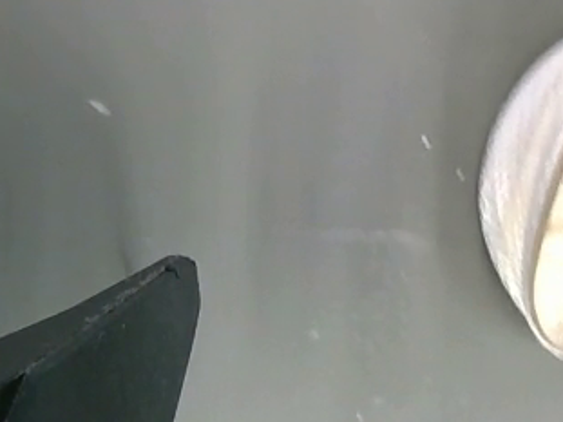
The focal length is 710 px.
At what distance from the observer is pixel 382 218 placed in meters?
0.294

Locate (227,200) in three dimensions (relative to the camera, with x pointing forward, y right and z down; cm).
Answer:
(28.2, -2.0, -0.4)

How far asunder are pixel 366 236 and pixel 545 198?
0.245 feet

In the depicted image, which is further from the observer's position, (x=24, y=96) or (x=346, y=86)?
(x=346, y=86)

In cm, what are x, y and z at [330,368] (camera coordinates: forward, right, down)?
(29.1, 2.0, 6.4)

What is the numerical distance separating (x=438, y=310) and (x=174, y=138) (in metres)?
0.130

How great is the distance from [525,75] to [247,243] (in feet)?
0.478

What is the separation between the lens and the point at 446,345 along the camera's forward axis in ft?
0.987

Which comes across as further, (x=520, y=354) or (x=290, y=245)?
(x=520, y=354)

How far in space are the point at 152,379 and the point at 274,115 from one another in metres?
0.171

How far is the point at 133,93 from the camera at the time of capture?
0.274 m

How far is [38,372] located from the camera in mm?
93

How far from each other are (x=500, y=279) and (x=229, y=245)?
0.393 ft

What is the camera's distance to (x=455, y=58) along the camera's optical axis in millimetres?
300

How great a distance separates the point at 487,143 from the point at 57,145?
0.174m

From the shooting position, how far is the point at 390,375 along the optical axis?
0.296m

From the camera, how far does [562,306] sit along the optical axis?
27.3cm

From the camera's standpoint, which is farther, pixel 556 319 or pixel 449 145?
pixel 449 145

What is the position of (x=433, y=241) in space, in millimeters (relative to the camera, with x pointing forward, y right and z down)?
(299, 65, 13)

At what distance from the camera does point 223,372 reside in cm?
28.2

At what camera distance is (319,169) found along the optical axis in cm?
28.8
